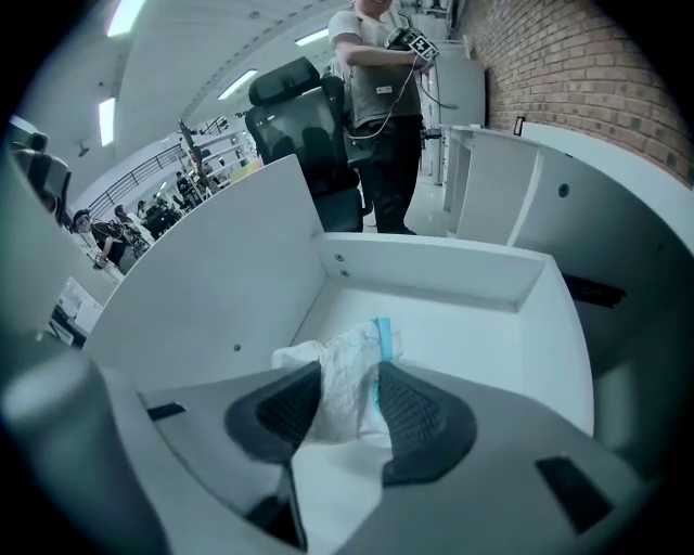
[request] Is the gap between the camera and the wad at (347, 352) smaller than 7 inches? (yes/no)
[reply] Yes.
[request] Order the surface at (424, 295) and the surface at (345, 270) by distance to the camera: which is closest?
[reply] The surface at (424, 295) sits closer.
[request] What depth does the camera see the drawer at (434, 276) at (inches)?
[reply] It's about 7.1 inches away.
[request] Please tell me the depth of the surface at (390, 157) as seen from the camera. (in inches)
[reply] The camera is 24.7 inches from the surface at (390, 157).
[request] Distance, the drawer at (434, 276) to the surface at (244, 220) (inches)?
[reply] Around 8.0 inches, point to point.
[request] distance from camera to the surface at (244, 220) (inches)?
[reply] Somewhere near 4.7 inches.
